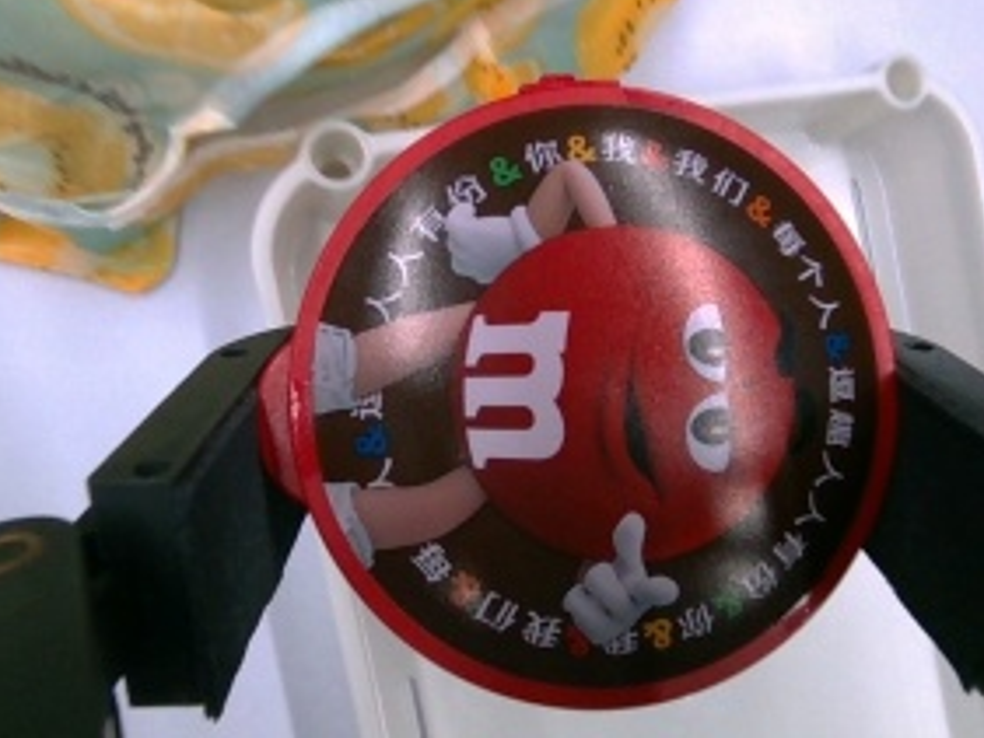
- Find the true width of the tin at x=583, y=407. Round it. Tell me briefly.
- The span of the tin at x=583, y=407 from edge to edge is 6 centimeters.
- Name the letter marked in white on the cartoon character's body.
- the letter m
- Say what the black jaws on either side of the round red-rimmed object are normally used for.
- gripping objects
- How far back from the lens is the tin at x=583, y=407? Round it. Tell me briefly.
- The range from the camera to the tin at x=583, y=407 is 8 centimeters.
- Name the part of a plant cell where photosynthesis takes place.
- the chloroplast
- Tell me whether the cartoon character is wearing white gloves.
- yes, it is
